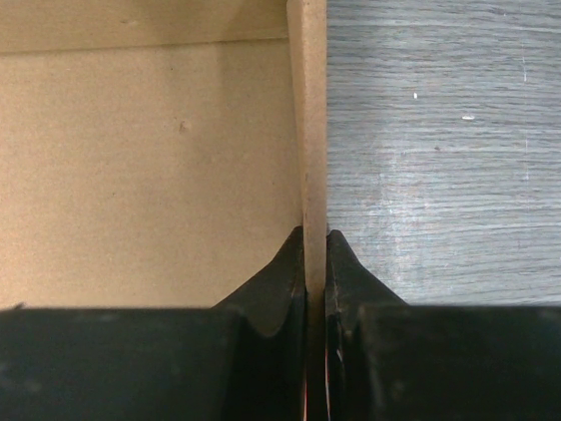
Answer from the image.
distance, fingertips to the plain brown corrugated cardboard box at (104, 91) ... 83 mm
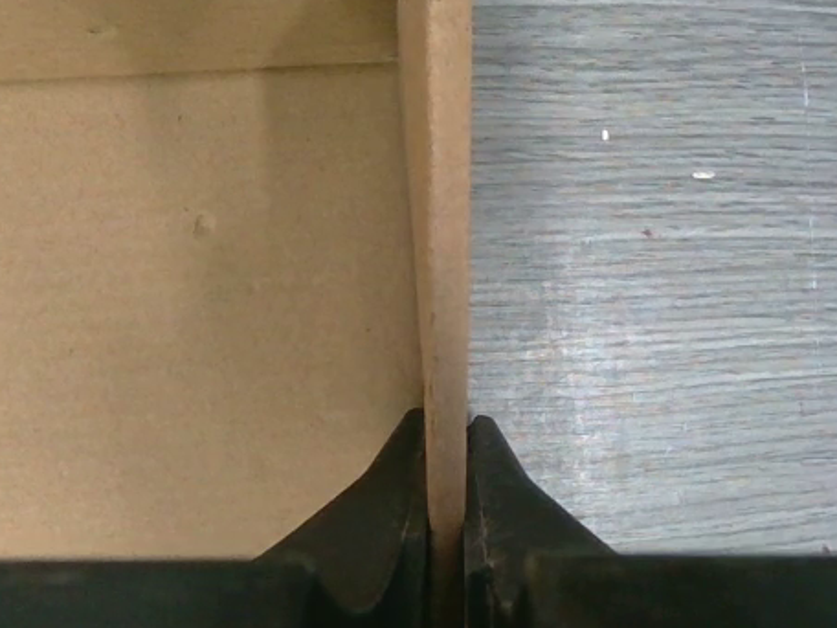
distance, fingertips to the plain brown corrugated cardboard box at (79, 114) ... 84 mm
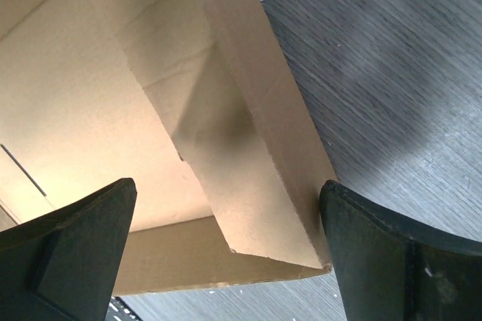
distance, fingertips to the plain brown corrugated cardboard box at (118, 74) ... 107 mm
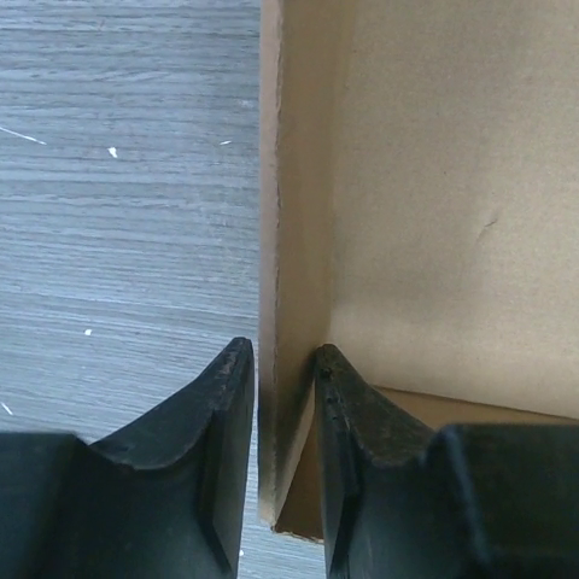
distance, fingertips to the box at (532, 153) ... 85 mm
